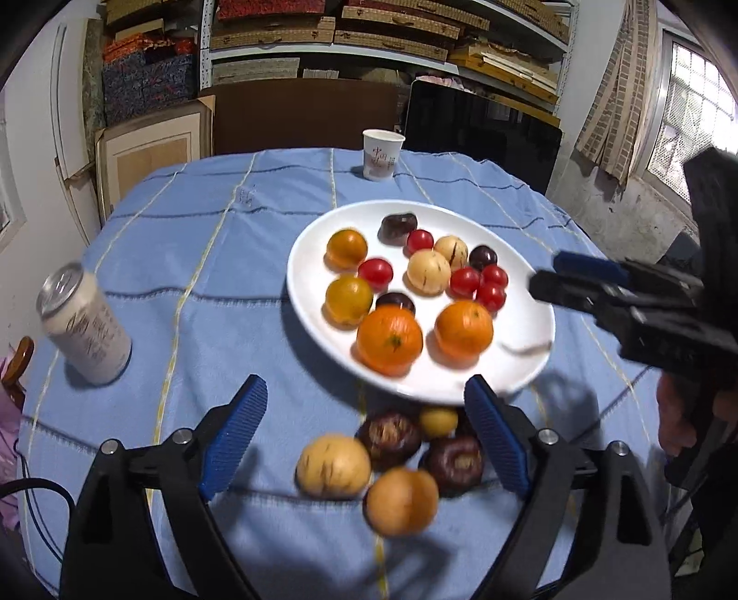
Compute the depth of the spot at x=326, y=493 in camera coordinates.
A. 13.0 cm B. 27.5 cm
A.
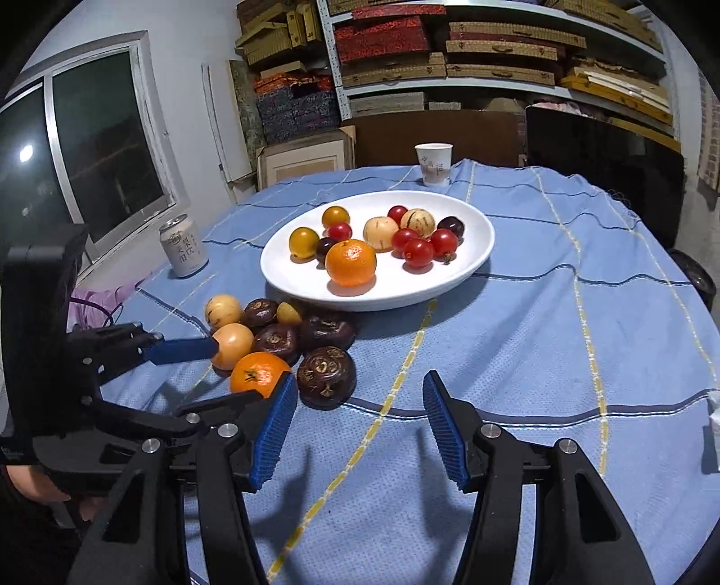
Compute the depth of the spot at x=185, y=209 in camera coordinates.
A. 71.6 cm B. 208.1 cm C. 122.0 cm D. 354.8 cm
C.
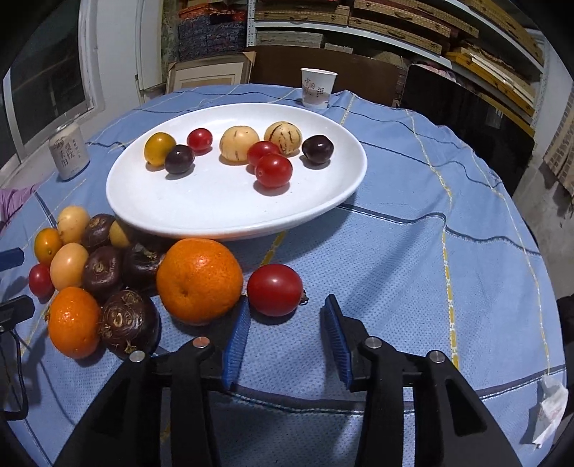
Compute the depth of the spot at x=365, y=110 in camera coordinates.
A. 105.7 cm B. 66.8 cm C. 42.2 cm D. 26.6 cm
C.
